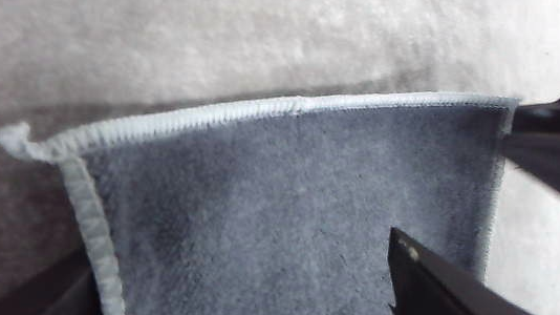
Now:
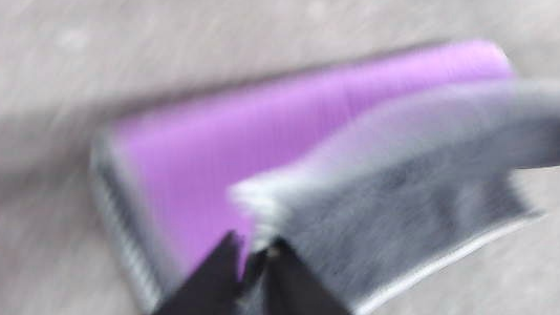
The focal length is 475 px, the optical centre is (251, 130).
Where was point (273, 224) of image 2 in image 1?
moved
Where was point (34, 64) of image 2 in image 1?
out of view
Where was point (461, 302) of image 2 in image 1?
out of view
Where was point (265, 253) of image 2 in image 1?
on the gripper
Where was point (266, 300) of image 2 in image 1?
on the gripper
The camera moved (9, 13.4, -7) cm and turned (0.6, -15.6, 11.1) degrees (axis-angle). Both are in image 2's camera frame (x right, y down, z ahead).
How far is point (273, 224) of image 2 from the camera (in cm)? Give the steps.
In image 1: it moved, so can't triangulate
Depth by eye: about 15.3 cm
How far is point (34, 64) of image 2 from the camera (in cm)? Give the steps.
In image 1: out of view, so can't triangulate
Depth by eye: about 18.4 cm
